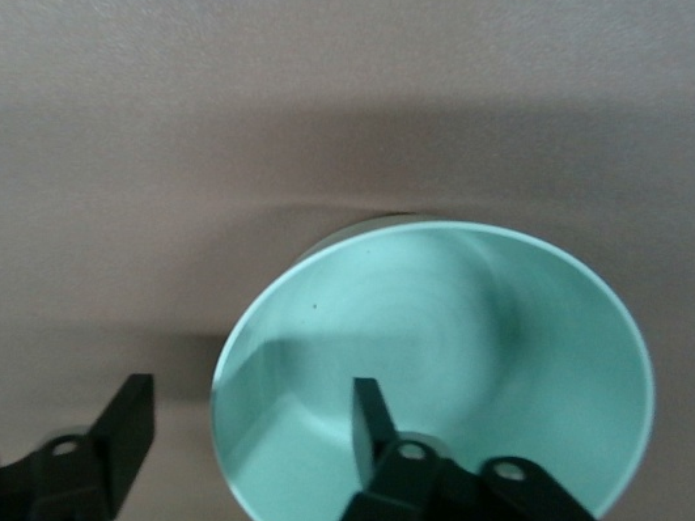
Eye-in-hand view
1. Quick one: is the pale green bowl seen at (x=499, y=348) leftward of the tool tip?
Nope.
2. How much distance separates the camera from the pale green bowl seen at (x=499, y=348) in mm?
~180 mm.
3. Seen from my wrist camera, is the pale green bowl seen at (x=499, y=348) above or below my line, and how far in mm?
Up 17 mm.
